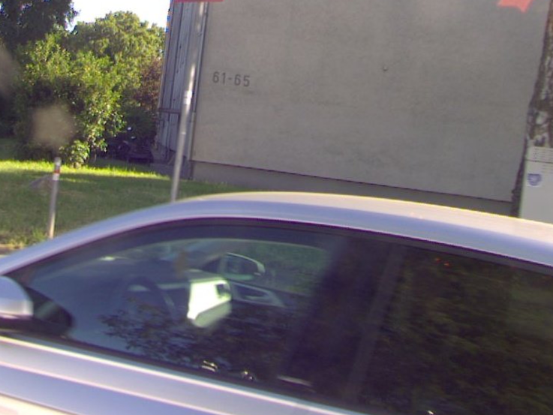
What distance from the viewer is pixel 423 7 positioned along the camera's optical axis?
2114 centimetres

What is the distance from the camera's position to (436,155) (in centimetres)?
2158

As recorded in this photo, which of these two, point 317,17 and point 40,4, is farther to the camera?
point 40,4

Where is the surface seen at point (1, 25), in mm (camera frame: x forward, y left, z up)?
(42371, 16681, 10616)

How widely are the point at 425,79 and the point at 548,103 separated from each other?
10750 mm

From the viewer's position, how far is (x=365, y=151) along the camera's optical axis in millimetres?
21212

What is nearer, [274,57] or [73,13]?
[274,57]

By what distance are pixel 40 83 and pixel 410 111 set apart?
1019 centimetres

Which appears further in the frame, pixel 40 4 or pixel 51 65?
pixel 40 4

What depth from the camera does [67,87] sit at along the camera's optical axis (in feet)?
60.8

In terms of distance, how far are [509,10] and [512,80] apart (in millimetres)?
1887

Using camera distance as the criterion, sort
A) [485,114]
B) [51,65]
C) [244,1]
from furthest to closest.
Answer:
1. [485,114]
2. [244,1]
3. [51,65]

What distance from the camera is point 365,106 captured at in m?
21.1

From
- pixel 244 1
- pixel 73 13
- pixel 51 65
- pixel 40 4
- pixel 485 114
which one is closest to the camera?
pixel 51 65

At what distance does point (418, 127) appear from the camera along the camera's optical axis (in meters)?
21.4

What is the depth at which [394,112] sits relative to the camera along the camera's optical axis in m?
21.3

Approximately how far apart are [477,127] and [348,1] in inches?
193

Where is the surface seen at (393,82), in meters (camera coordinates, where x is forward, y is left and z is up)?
(21.19, -3.14, 3.36)

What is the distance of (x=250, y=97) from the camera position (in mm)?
20498

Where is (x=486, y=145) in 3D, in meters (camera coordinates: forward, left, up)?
(21.83, -5.66, 1.69)

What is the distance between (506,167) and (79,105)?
11884mm

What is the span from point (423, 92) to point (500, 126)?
231cm

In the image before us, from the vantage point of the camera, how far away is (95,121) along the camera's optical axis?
61.3ft
